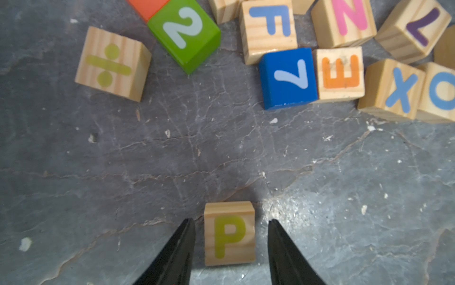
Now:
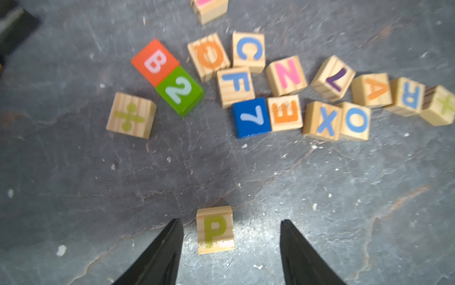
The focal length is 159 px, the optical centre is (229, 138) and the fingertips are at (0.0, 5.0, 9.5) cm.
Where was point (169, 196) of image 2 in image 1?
[167, 183]
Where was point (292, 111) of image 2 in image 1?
[351, 72]
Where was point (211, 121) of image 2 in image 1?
[229, 82]
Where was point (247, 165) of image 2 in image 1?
[277, 148]
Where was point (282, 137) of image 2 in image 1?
[328, 112]
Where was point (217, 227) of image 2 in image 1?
[232, 231]
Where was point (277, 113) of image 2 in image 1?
[328, 72]
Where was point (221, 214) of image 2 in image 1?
[238, 215]
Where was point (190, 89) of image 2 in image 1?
[201, 28]
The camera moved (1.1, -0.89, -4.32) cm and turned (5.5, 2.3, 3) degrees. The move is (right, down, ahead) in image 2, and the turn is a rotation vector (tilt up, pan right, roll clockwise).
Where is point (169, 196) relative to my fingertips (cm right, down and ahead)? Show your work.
Match in image 1: (167, 183)
Lens distortion: small
Corrected for the turn = (167, 183) rotated by (-5.5, -2.3, -3) degrees = (160, 204)
Disparity in x = 160 - 169 = -9 px, too small to triangulate
Depth ~ 14.2 cm
Right of the camera ~ -5.3 cm
Down from the camera ~ 4.8 cm
Offset = (right, down, depth) - fingertips = (-5.3, 4.8, 14.2) - (0.0, 5.0, 9.5) = (-5.3, -0.2, 4.7) cm
Would the fingertips close on that exact spot? no
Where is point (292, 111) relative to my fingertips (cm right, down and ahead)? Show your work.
Match in image 1: (351, 72)
Lens distortion: small
Corrected for the turn = (351, 72) rotated by (-5.5, -2.3, -3) degrees = (334, 85)
Disparity in x = 334 - 292 = 42 px
Pixels from centre = 334 - 229 = 105 px
Depth = (focal length * move right - pixels from centre * move ahead) / disparity = (159 * 1.1 - 105 * (-4.32)) / 42 = (174.9 - (-453.6)) / 42 = 628.5 / 42 = 15.0 cm
Right of the camera ~ 5.9 cm
Down from the camera ~ -2.4 cm
Offset = (right, down, depth) - fingertips = (5.9, -2.4, 15.0) - (0.0, 5.0, 9.5) = (5.9, -7.4, 5.5) cm
Would the fingertips close on that exact spot? no
